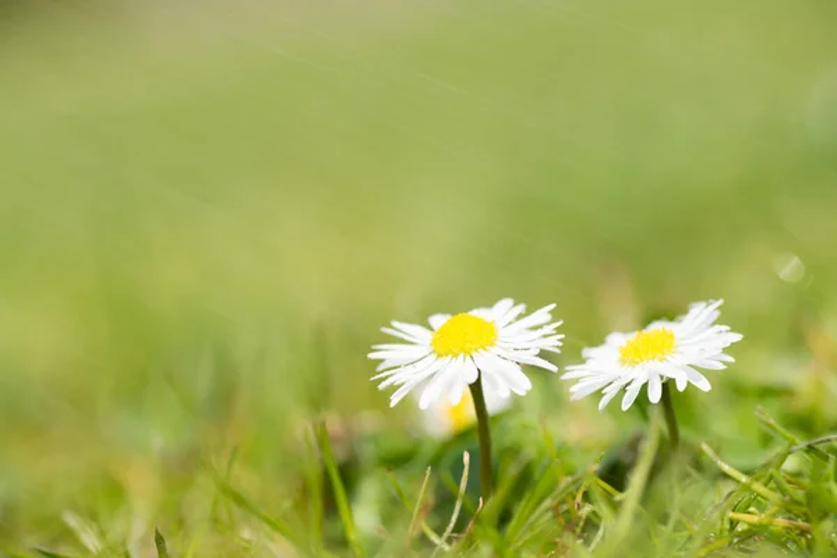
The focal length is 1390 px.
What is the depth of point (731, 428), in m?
0.185
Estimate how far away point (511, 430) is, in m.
0.186
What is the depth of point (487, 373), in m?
0.153
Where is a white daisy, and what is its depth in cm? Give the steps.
Pixel: (468, 352)
Endpoints: (373, 377), (562, 335)
Span in pixels = √((562 - 373)² + (377 - 335)²) = 194 px
Physical span ≈ 2.2 cm
Depth = focal length · physical span / span in pixels = 1390 · 2.2 / 194 = 15.8 cm
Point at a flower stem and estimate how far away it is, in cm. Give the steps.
Pixel: (483, 438)
Endpoints: (479, 375), (487, 501)
Span in pixels = √((487 - 479)² + (501 - 375)²) = 126 px
Physical span ≈ 1.4 cm
Depth = focal length · physical span / span in pixels = 1390 · 1.4 / 126 = 15.4 cm
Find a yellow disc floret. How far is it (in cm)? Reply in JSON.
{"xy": [463, 336], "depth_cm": 15.7}
